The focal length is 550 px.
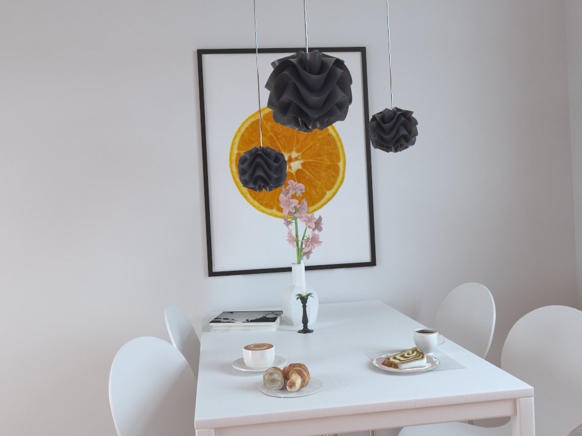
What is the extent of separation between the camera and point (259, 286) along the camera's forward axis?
258cm

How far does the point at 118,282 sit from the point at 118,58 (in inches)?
40.1

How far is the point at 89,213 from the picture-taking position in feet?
8.07

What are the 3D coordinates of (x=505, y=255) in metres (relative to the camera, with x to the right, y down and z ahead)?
(1.07, 0.18, 2.75)

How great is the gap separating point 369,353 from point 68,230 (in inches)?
58.5

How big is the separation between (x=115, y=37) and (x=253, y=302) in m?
1.37

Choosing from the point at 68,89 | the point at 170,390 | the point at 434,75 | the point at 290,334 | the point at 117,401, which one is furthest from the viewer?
the point at 434,75

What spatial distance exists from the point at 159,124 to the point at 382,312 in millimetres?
1305

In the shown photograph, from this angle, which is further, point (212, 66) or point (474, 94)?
point (474, 94)

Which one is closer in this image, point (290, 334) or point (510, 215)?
point (290, 334)

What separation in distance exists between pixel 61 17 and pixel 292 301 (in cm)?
164

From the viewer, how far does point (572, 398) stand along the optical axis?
67.5 inches

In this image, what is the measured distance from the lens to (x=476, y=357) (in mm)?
1638

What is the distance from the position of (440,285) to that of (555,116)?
104cm

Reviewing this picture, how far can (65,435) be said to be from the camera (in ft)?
8.09

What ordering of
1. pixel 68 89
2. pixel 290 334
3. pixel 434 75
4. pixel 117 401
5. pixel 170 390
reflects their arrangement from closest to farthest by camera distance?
pixel 117 401
pixel 170 390
pixel 290 334
pixel 68 89
pixel 434 75

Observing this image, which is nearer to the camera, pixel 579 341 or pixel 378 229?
pixel 579 341

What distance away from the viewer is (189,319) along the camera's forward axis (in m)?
2.54

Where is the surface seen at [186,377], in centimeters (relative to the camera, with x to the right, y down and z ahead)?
(-34, 53, 180)

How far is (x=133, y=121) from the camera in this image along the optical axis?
8.13 feet

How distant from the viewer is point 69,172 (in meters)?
2.44

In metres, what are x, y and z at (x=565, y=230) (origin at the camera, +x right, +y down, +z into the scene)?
(1.38, 0.06, 2.79)

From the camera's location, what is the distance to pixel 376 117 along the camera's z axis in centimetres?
192
